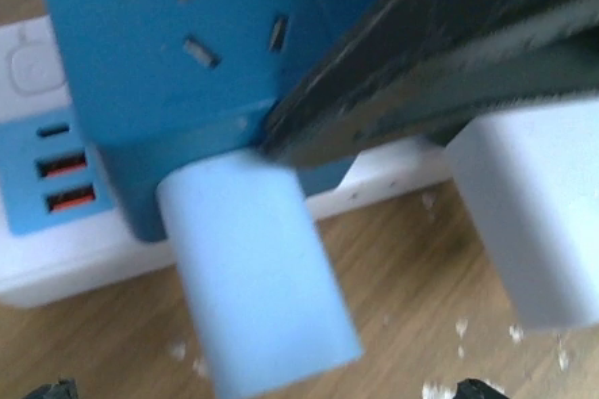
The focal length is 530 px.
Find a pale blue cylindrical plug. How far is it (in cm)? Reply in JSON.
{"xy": [258, 288], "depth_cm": 9.0}
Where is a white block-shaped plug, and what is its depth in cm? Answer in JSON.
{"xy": [583, 214], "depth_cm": 11.0}
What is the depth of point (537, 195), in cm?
11.2
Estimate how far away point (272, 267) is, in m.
0.091
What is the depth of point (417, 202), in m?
0.178
